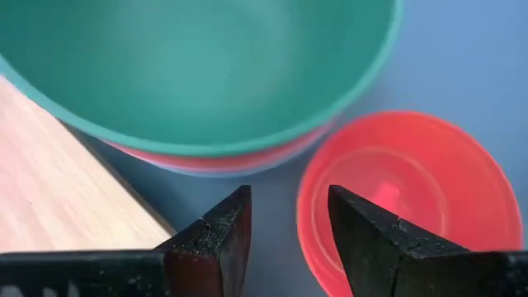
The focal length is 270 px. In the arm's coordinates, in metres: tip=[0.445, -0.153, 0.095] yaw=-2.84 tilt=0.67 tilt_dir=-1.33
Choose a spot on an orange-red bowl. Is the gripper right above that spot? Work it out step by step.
Orange-red bowl: at (412, 190)
Where the gripper would land: (274, 216)
Offset right in the picture ≈ 0.090 m
Offset up in the picture ≈ 0.015 m
Picture right, in the arm's axes = (cos(yaw), sin(yaw)) = (cos(-2.84), sin(-2.84)) = (-0.955, -0.297)
Picture up, in the arm's axes = (-sin(yaw), cos(yaw)) = (0.297, -0.955)
Move = offset right * picture right + offset up * picture up = 0.090 * (-0.955, -0.297) + 0.015 * (0.297, -0.955) = (-0.081, -0.041) m
Goal = tip + move = (0.445, -0.153) + (-0.081, -0.041) = (0.364, -0.194) m
Distance to move = sqrt((-0.081)^2 + (-0.041)^2) = 0.091 m
Lined up (within 0.02 m)? 0.091 >= 0.02, so no
